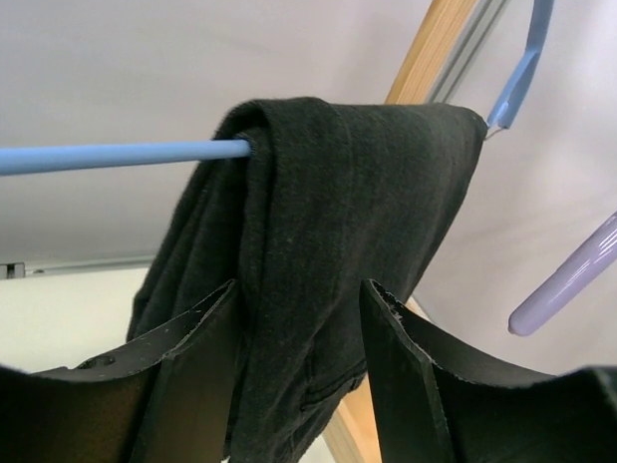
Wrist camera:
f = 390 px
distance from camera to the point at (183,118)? 537 mm
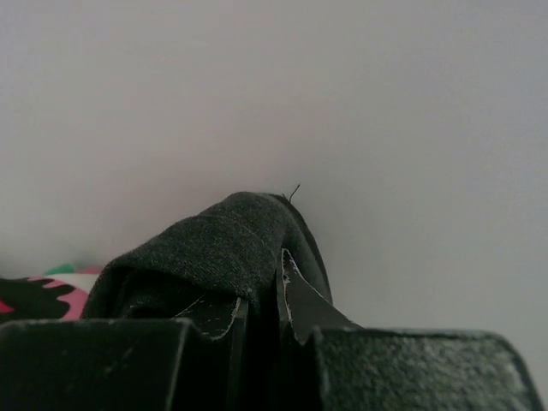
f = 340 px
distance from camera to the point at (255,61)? 216 mm
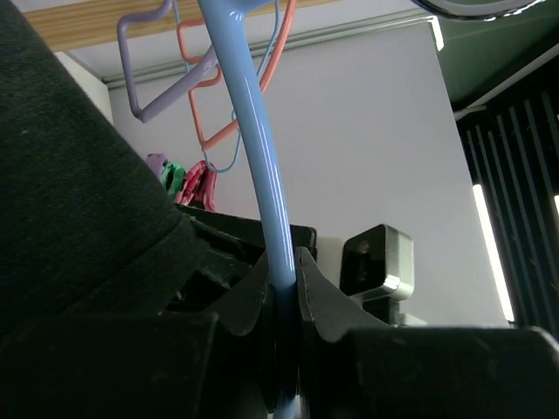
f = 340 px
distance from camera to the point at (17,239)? 118 mm
